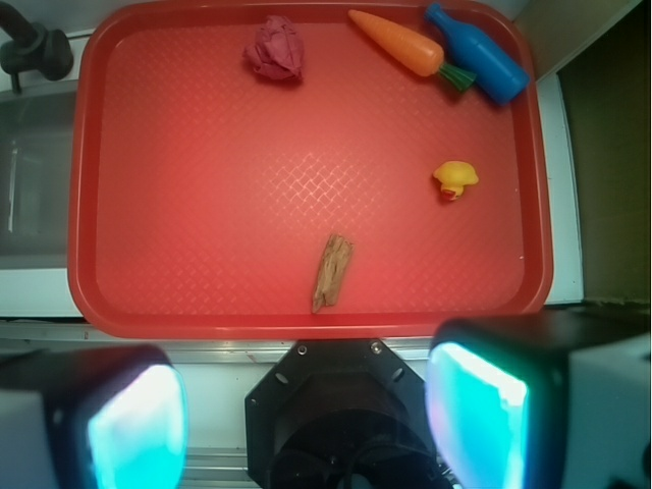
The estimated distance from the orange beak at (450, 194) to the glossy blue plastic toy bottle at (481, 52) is 12.4 cm.
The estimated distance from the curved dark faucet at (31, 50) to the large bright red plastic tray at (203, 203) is 21.8 cm.
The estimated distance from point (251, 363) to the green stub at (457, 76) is 30.7 cm.
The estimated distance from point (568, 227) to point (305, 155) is 25.3 cm.
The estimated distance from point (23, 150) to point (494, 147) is 44.7 cm.
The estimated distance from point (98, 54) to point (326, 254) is 28.1 cm.
